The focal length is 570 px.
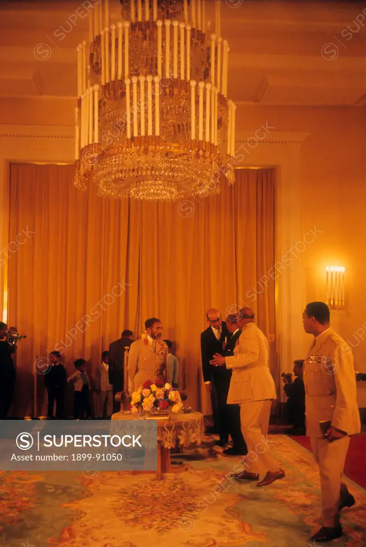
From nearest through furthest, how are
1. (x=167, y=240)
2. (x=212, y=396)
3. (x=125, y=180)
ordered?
(x=125, y=180), (x=212, y=396), (x=167, y=240)

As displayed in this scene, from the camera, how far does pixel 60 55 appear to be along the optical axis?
7.89 m

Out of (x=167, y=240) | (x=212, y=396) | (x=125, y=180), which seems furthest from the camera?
(x=167, y=240)

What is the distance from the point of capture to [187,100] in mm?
5430

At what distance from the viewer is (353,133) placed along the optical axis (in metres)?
9.54

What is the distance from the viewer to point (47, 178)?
9391 mm

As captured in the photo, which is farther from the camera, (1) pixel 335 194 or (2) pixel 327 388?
(1) pixel 335 194

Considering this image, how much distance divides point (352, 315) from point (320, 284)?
28.3 inches

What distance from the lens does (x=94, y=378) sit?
9125 mm

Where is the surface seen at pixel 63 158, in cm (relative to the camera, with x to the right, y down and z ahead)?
(-193, -186, 923)

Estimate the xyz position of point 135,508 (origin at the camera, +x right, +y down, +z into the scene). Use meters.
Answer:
(-0.40, 1.97, 4.78)

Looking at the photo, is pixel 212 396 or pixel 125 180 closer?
pixel 125 180

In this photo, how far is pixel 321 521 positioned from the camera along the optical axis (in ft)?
14.3

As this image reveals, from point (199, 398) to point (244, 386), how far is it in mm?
3728

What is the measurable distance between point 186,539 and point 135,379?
2.78 m

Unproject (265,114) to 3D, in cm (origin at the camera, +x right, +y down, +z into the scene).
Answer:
(137, -265, 952)

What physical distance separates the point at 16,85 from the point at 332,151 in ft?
16.9

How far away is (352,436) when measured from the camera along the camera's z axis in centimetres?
781

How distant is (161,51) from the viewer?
5.30 meters

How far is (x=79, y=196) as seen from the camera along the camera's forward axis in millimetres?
9375

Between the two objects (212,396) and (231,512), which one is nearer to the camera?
(231,512)

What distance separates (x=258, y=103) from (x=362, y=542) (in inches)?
285

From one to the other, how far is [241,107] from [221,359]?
521 centimetres
